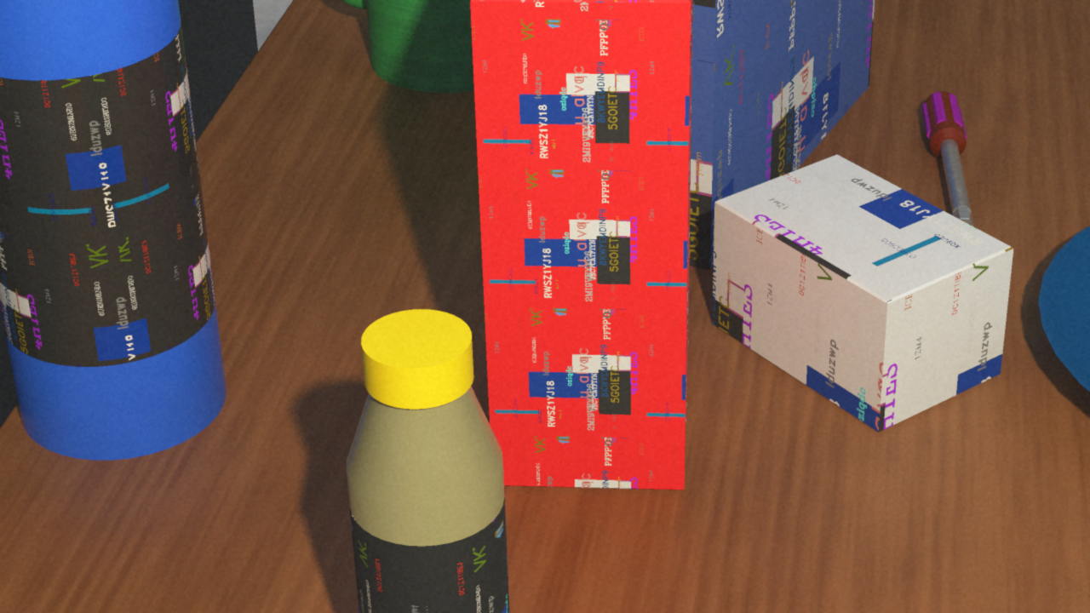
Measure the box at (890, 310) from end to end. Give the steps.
Actual span: about 12.0 cm
Endpoints: (714, 217), (1000, 368)
Span in pixels = sqrt((1000 - 714)^2 + (368 - 217)^2) = 323 px
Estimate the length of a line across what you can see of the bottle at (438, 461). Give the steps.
Actual span: about 4.3 cm
Endpoints: (347, 466), (502, 459)
Span in pixels = sqrt((502 - 347)^2 + (466 - 459)^2) = 155 px
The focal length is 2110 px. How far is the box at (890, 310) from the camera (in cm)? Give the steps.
Distance = focal length * actual span / span in pixels = 2110 * 12.0 / 323 = 78.4 cm
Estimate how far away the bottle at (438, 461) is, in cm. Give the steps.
Distance = focal length * actual span / span in pixels = 2110 * 4.3 / 155 = 58.5 cm
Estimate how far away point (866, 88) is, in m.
0.998
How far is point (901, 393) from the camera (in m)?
0.756
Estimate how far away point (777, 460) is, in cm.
74.6
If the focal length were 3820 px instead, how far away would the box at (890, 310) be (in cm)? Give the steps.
Distance = focal length * actual span / span in pixels = 3820 * 12.0 / 323 = 141.9 cm
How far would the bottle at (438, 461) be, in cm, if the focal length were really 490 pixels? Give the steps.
Distance = focal length * actual span / span in pixels = 490 * 4.3 / 155 = 13.6 cm
